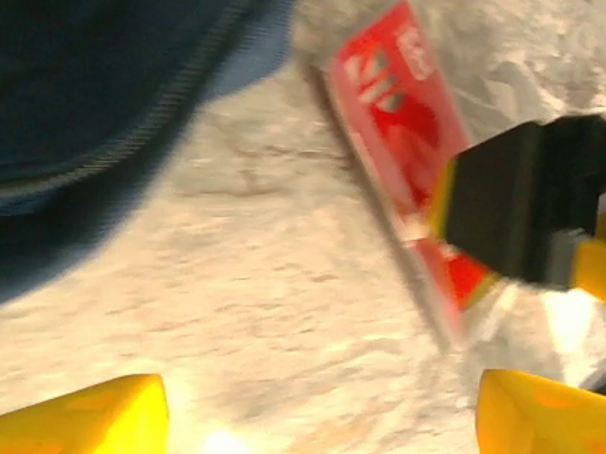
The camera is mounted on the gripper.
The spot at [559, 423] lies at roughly 2.8 inches from the camera.
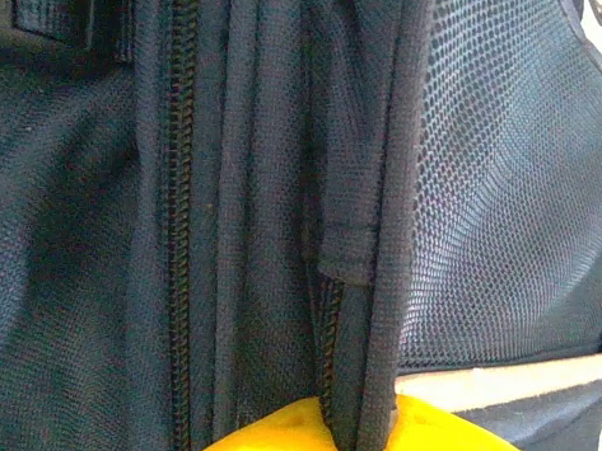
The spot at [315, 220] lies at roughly 3.4 inches from the camera.
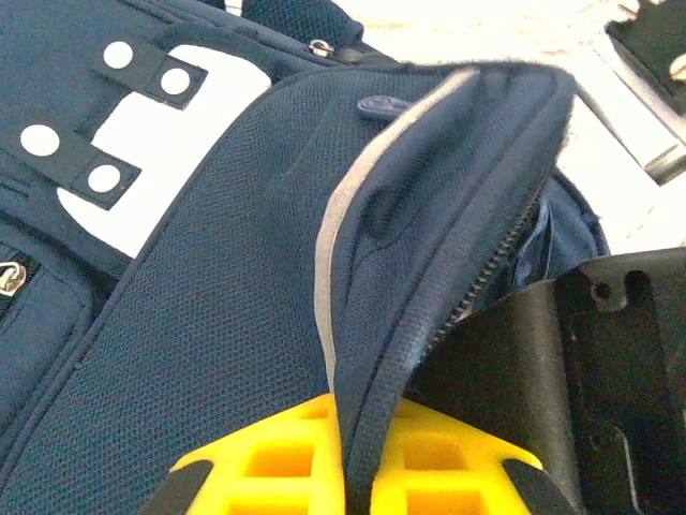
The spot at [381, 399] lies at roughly 2.5 inches from the camera.
